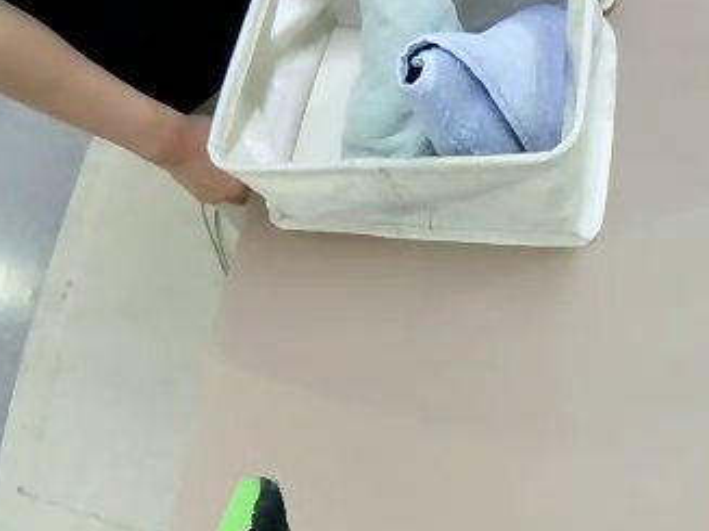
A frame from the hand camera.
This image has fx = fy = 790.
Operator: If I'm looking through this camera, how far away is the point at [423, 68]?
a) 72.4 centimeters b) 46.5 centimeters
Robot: b
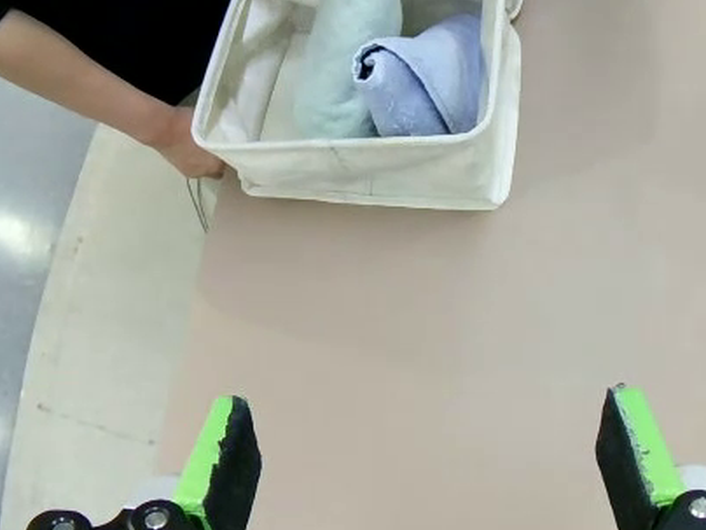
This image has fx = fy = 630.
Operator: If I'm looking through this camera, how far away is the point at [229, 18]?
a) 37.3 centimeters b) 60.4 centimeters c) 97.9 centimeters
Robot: b
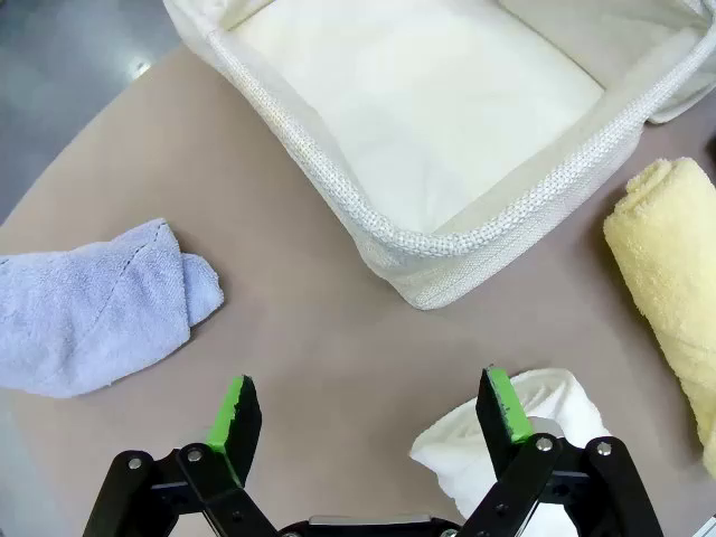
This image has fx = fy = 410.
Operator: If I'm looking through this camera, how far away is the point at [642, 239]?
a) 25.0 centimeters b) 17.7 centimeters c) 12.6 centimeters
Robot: b
